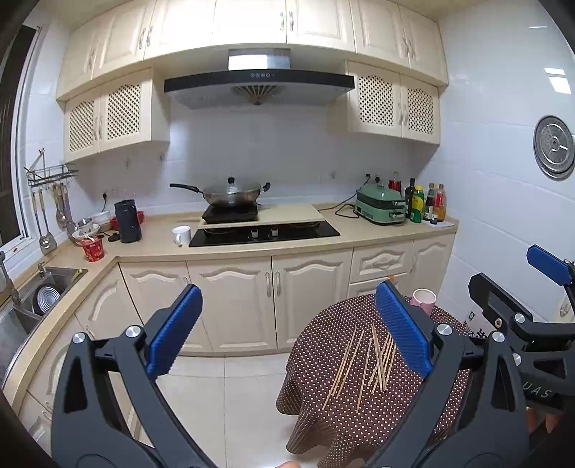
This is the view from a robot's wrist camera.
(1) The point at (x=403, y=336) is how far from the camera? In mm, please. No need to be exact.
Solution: approximately 81 millimeters
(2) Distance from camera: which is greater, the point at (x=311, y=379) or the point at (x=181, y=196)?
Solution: the point at (x=181, y=196)
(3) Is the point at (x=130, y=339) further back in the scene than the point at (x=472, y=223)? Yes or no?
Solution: no
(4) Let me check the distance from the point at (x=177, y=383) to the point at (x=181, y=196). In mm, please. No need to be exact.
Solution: approximately 1224 millimeters
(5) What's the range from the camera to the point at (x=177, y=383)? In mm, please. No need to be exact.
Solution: approximately 926 millimeters
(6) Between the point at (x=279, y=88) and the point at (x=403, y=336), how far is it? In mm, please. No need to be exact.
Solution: approximately 1149 millimeters
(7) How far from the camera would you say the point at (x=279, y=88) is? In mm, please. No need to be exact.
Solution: approximately 969 millimeters
